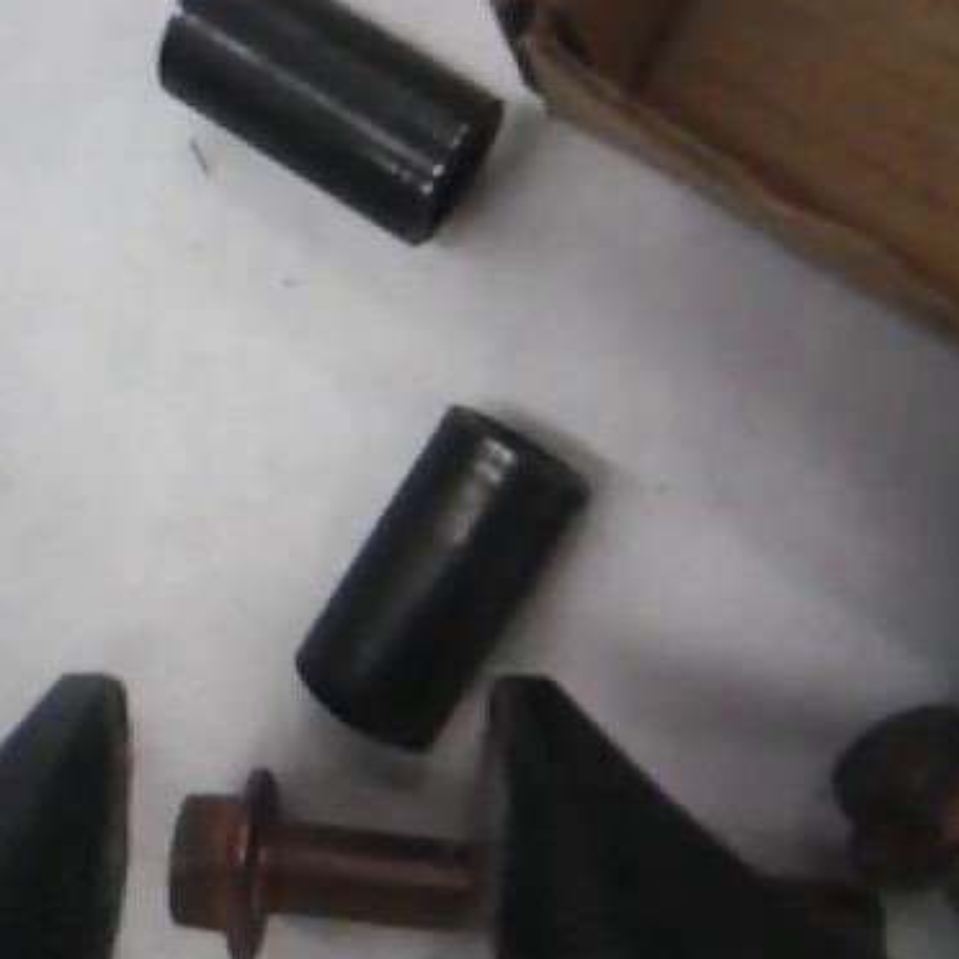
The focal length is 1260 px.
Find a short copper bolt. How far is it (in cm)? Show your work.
Pixel: (248, 862)
Opposite edges: (171, 880), (431, 838)
Span in pixels = sqrt((431 - 171)**2 + (880 - 838)**2) = 263 px
Actual span ~ 2.9 cm
Distance from the camera = focal length * actual span / span in pixels = 1260 * 2.9 / 263 = 13.9 cm
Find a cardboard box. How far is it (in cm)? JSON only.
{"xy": [872, 50], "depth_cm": 13.1}
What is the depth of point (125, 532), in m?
0.156
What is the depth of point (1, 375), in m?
0.159
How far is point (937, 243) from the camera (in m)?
0.131
